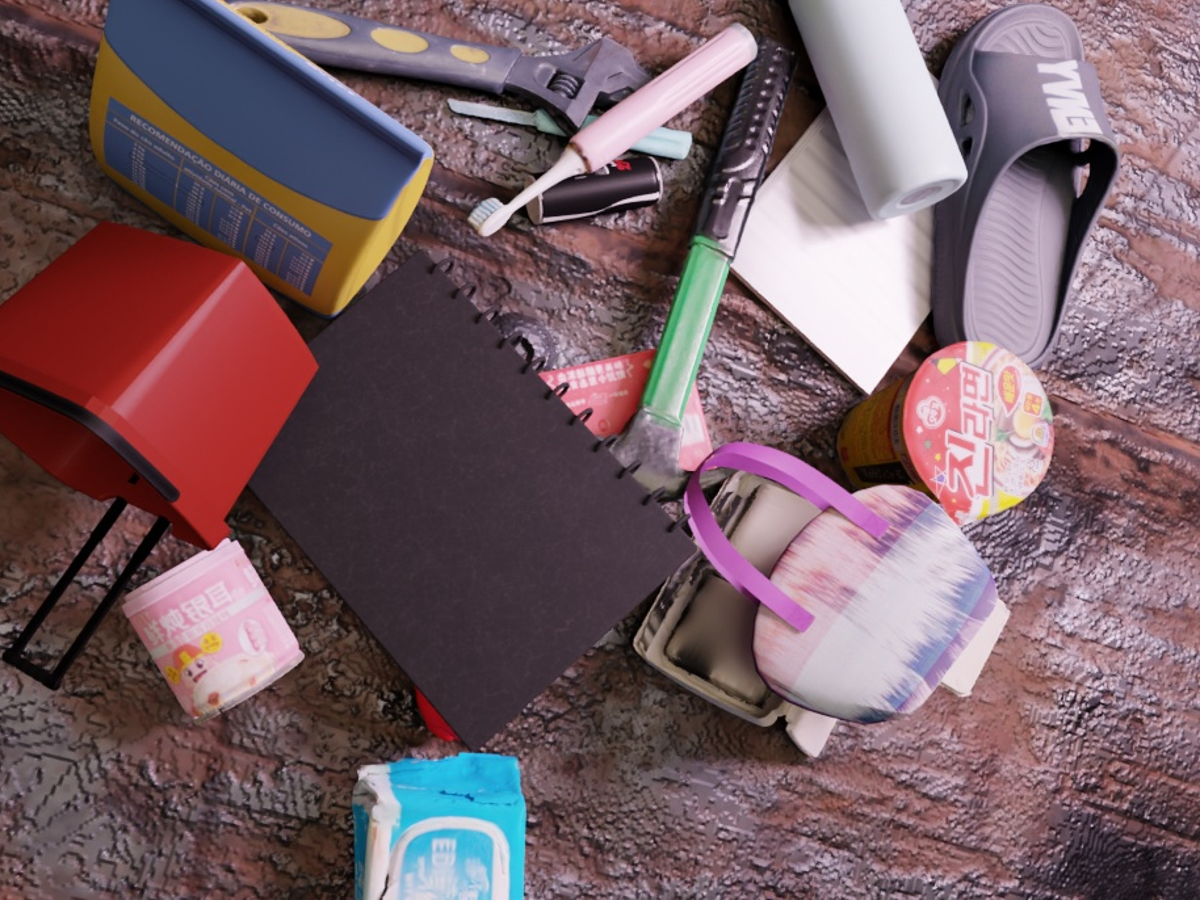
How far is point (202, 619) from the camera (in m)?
0.602
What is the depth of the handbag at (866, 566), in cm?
66.4
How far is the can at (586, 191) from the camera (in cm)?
74.3
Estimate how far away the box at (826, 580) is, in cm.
73.4
